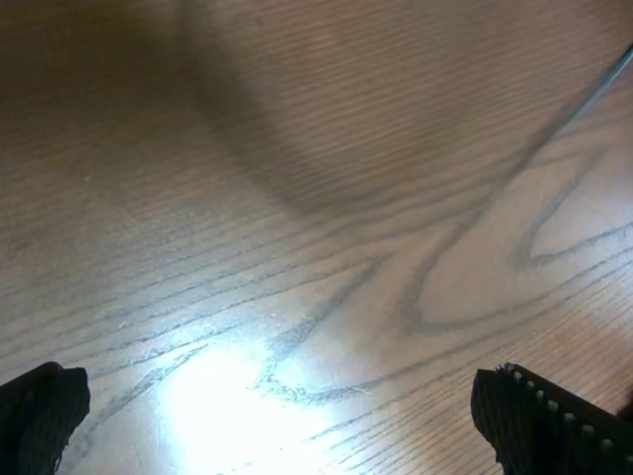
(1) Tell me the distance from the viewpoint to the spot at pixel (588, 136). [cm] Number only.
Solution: 32.0
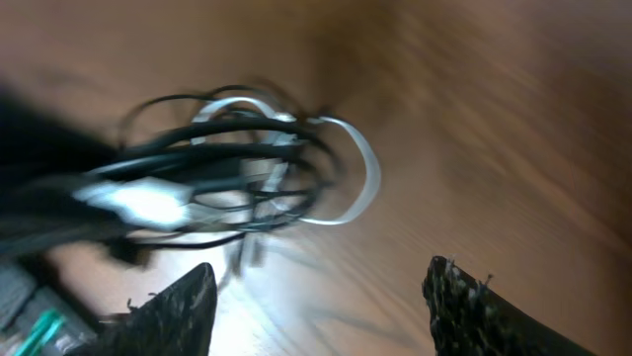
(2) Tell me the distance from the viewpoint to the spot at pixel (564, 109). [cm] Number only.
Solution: 29.9
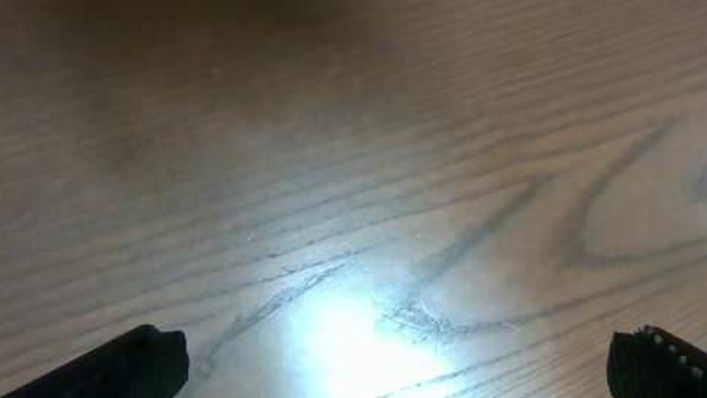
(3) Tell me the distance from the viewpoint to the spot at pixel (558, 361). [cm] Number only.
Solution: 25.3
